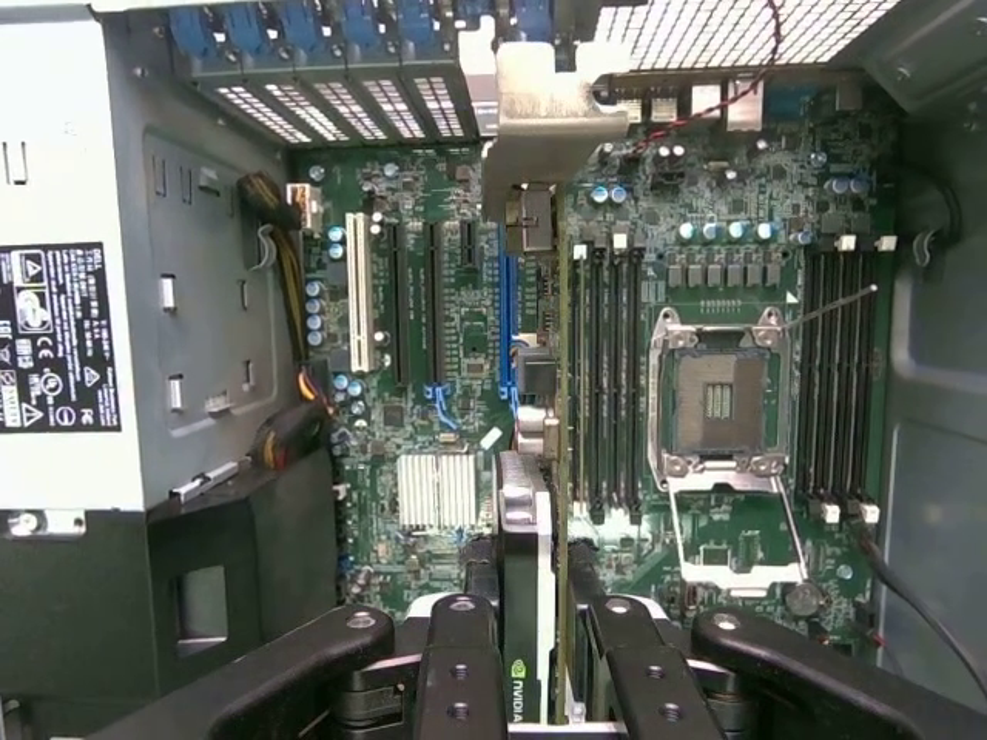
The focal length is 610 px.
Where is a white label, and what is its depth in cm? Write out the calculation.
Location: (54, 341)
Endpoints: (60, 244), (60, 432)
Apparent size = 432 - 244 = 188 px
Physical size ≈ 6.5 cm
Depth = focal length * physical size / apparent size = 610 * 6.5 / 188 = 21.1 cm
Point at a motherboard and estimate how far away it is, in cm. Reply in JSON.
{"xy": [446, 322], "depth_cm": 34.1}
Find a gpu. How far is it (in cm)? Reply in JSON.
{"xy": [525, 571], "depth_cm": 13.0}
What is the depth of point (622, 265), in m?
0.328
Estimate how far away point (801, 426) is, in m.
0.331
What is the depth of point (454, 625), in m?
0.100
